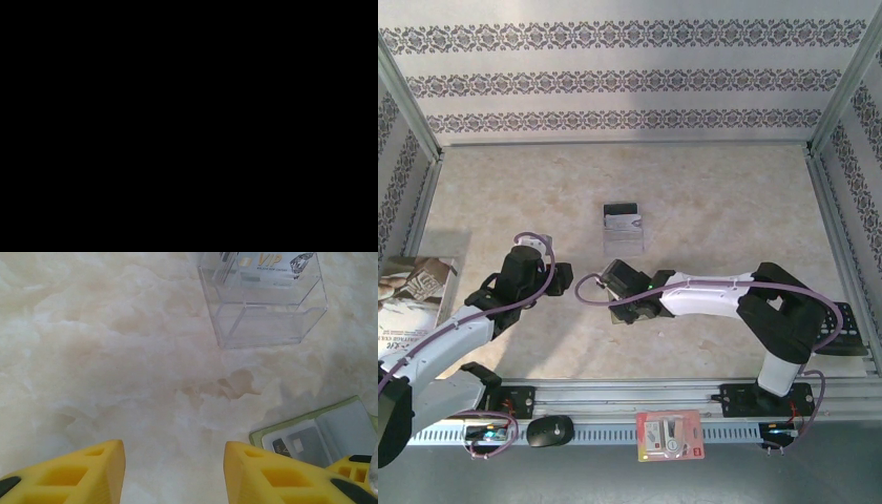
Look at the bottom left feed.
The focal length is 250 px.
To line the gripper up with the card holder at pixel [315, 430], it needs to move 0.137 m right.
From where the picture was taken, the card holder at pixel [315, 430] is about 0.238 m away.
